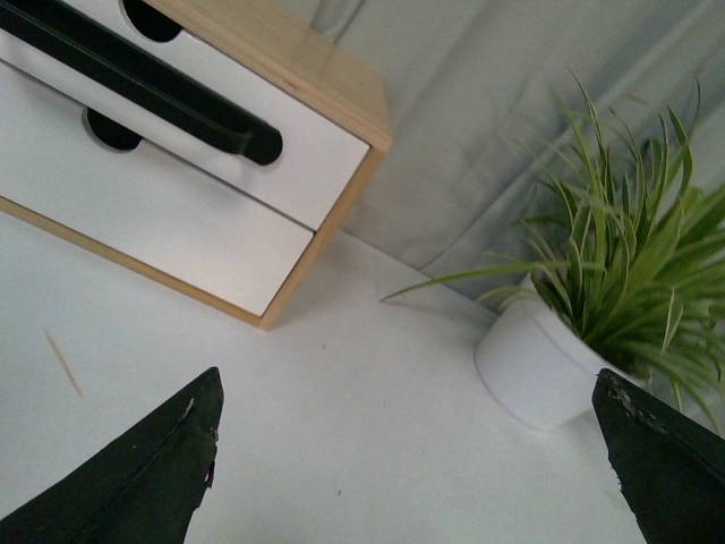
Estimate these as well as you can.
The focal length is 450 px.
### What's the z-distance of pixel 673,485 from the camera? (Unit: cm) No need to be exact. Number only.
8

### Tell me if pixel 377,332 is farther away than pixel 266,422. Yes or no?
yes

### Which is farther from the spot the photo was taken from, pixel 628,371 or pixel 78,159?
pixel 628,371

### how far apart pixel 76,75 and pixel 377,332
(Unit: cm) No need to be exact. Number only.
36

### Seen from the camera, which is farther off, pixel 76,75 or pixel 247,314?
pixel 247,314

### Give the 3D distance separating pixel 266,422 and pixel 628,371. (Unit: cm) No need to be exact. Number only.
39

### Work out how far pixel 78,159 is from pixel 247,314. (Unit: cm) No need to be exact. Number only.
17

